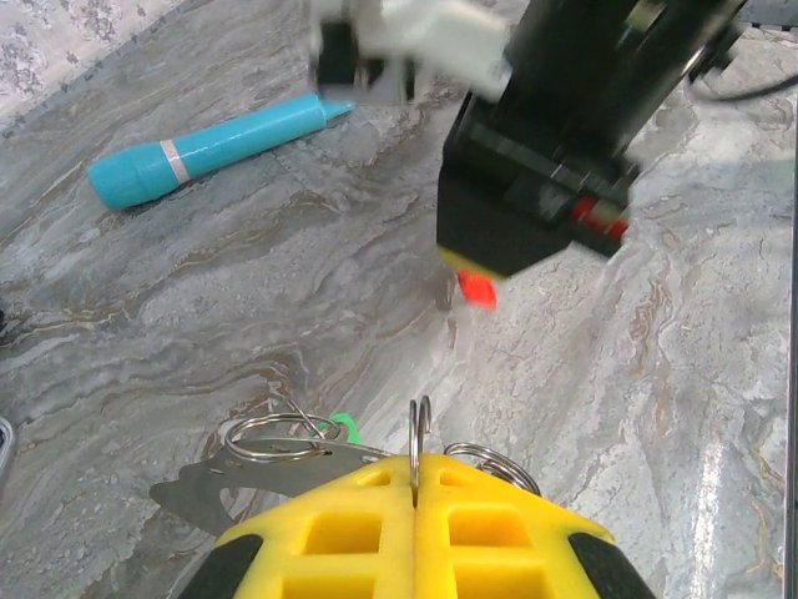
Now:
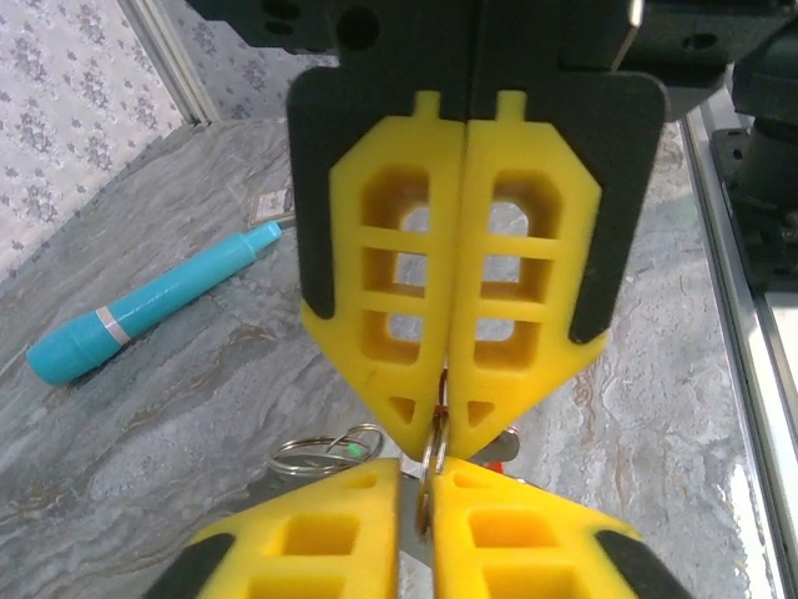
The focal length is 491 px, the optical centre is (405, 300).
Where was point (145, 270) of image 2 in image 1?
[206, 113]
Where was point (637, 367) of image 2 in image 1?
[699, 316]
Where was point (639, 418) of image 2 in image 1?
[690, 363]
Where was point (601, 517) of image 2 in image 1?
on the gripper
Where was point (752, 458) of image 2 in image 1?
[790, 422]
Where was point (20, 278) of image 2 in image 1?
[72, 94]
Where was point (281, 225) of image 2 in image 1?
[354, 99]
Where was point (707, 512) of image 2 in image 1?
[737, 458]
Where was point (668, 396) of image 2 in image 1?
[724, 349]
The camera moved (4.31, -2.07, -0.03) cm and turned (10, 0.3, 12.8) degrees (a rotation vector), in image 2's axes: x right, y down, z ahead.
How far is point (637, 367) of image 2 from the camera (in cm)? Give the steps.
Same point in image 1: (699, 316)
Lens distortion: small
Corrected for the turn = (699, 316) rotated by (-10, -0.3, -12.8) degrees = (704, 336)
Parallax in x = 704 − 637 = 67 px
Pixels from centre = 704 − 405 = 299 px
Depth = (focal length × move right − pixels from centre × move ahead) ÷ parallax = (491 × 4.31 − 299 × (-0.03)) ÷ 67 = (2116.21 − (-8.97)) ÷ 67 = 2125.18 ÷ 67 = 31.7 cm
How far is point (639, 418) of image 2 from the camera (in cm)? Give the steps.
Same point in image 1: (690, 363)
Lens distortion: small
Corrected for the turn = (690, 363) rotated by (-10, -0.3, -12.8) degrees = (711, 385)
Parallax in x = 711 − 639 = 72 px
Pixels from centre = 711 − 405 = 306 px
Depth = (focal length × move right − pixels from centre × move ahead) ÷ parallax = (491 × 4.31 − 306 × (-0.03)) ÷ 72 = (2116.21 − (-9.18)) ÷ 72 = 2125.39 ÷ 72 = 29.5 cm
